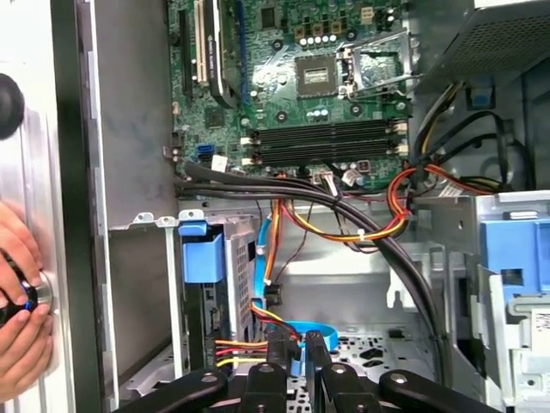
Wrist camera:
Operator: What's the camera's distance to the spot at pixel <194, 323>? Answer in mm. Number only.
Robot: 225
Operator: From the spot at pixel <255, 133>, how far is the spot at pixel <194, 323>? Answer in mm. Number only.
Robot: 194
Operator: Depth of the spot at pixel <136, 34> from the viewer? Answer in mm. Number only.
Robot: 312
